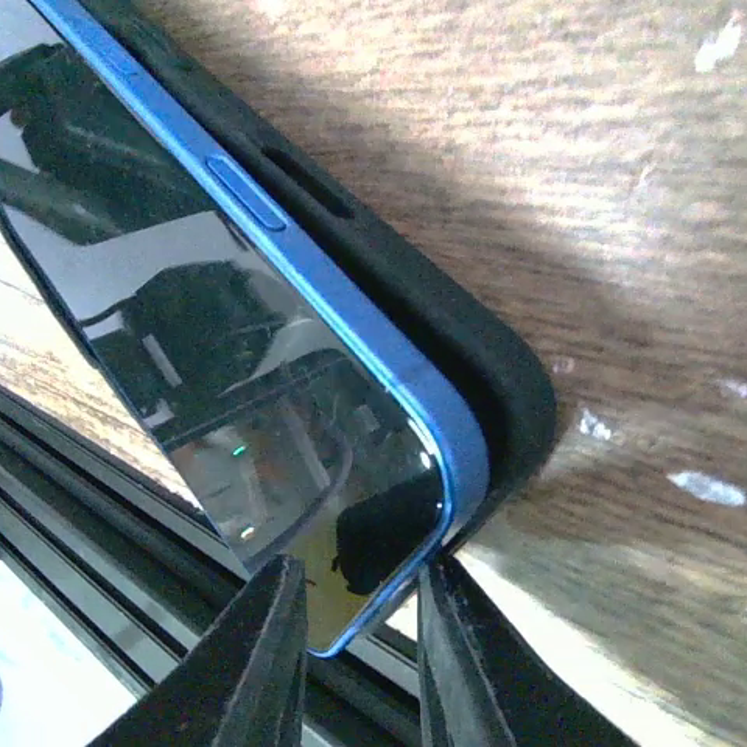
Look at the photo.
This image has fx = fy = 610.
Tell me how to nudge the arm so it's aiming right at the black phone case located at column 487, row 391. 17 millimetres right; 34 millimetres up
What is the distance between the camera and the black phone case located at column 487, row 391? around 83 millimetres
